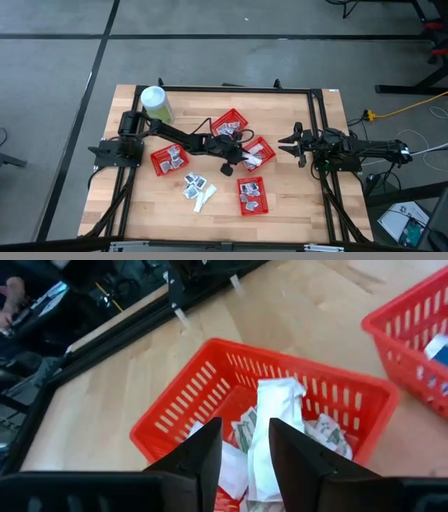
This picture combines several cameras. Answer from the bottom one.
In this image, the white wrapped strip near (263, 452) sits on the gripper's right.
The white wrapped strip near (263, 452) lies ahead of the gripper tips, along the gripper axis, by 0.037 m.
